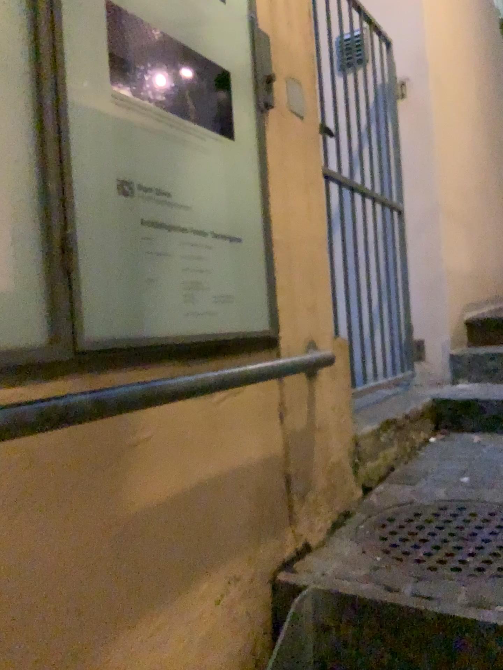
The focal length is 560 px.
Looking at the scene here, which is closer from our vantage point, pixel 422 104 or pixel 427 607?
pixel 427 607

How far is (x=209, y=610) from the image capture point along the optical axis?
1079 mm

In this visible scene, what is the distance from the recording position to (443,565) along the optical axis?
129cm

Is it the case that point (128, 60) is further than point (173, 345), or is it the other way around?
point (128, 60)

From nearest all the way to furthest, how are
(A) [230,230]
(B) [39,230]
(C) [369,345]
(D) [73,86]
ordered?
(B) [39,230] → (D) [73,86] → (A) [230,230] → (C) [369,345]

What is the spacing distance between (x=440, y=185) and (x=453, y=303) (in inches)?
24.8

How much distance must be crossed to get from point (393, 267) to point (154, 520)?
1910mm

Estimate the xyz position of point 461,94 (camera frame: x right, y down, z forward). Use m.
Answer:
(1.49, -1.65, 3.98)

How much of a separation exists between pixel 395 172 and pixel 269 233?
69.4 inches

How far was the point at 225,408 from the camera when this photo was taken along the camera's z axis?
1183 mm

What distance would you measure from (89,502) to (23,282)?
34 cm

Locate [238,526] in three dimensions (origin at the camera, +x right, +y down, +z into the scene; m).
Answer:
(-0.03, 0.42, 1.18)

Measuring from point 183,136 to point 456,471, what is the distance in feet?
4.80

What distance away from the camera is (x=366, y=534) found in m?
1.49

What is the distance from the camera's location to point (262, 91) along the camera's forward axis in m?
1.37

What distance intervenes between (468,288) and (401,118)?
991 mm

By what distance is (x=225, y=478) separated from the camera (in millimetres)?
1155

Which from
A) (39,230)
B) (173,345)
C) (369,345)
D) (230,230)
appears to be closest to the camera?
(39,230)

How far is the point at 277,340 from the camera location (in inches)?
54.3

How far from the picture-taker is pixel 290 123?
150cm

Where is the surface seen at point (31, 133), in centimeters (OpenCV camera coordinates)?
(-32, -28, 82)

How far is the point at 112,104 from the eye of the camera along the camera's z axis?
94cm
